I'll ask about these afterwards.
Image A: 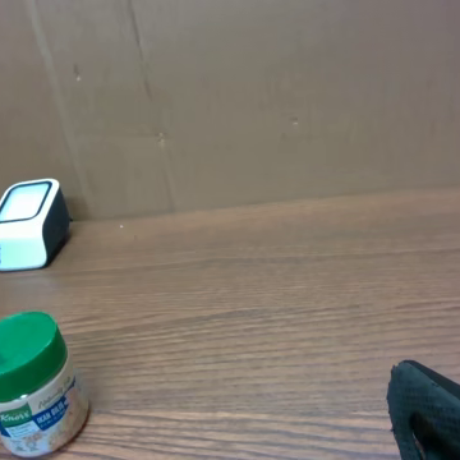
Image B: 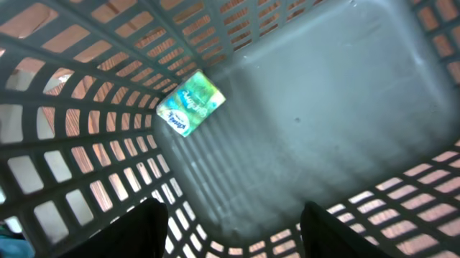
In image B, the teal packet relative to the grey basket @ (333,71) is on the left.
